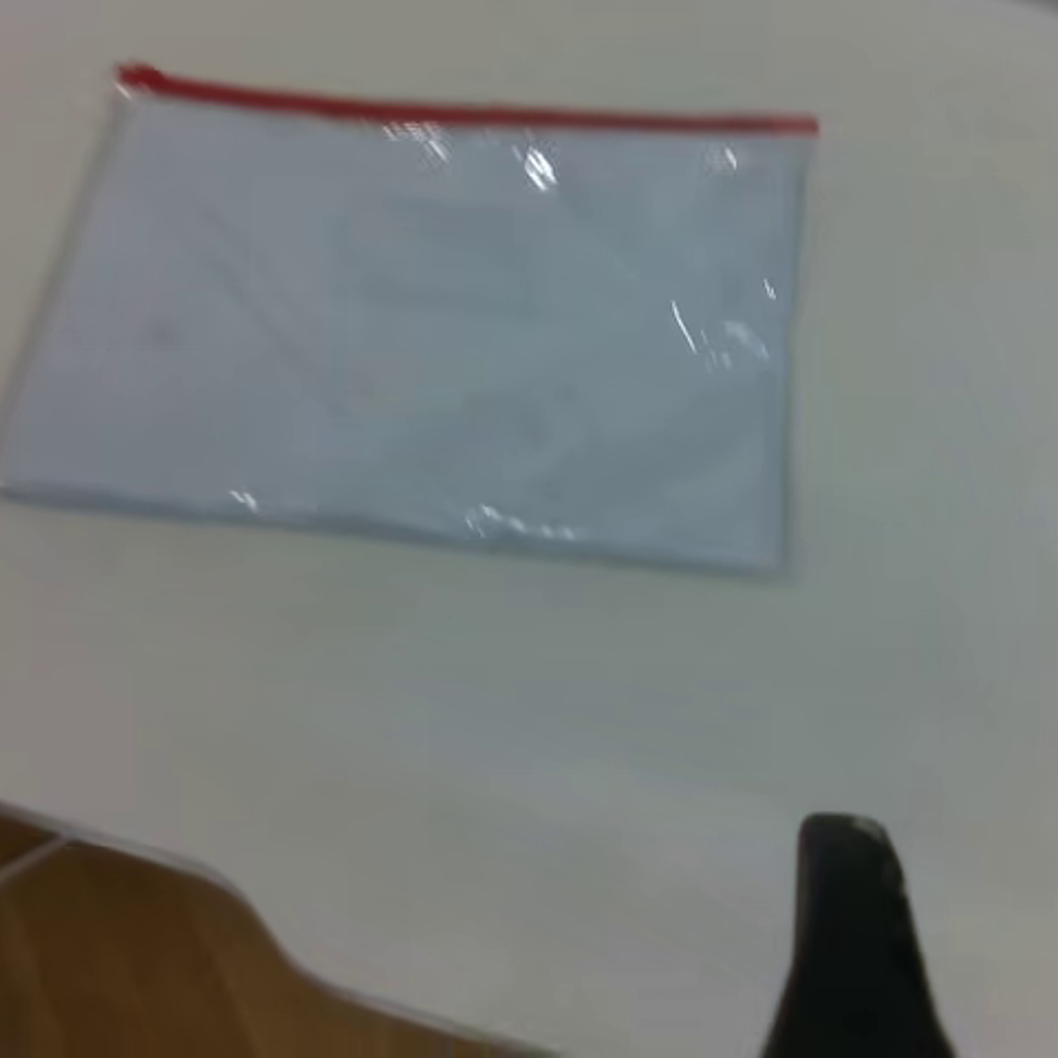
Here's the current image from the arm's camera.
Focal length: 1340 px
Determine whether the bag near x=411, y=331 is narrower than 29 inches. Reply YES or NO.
YES
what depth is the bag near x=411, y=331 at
22.4 inches
